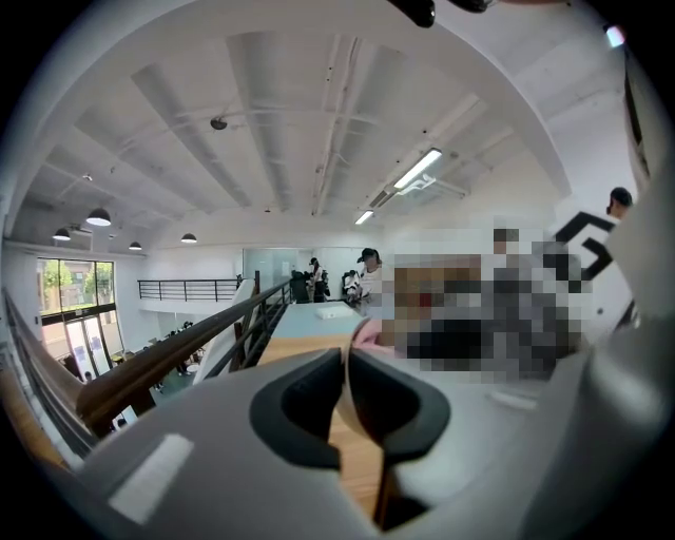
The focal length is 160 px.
<question>Please tell me the depth of point (397, 157) as seen from the camera. In feet, please. Answer in a sentence.</question>
<answer>It's roughly 9.3 feet from the lens.</answer>
<question>Please tell me the depth of point (295, 210) as seen from the camera. In feet, please. Answer in a sentence.</question>
<answer>It's roughly 19.8 feet from the lens.</answer>
<question>Please tell me the depth of point (311, 314) as seen from the camera. In feet, please. Answer in a sentence.</question>
<answer>It's roughly 5.6 feet from the lens.</answer>
<question>Please tell me the depth of point (238, 135) as seen from the camera. In feet, please. Answer in a sentence.</question>
<answer>It's roughly 7.1 feet from the lens.</answer>
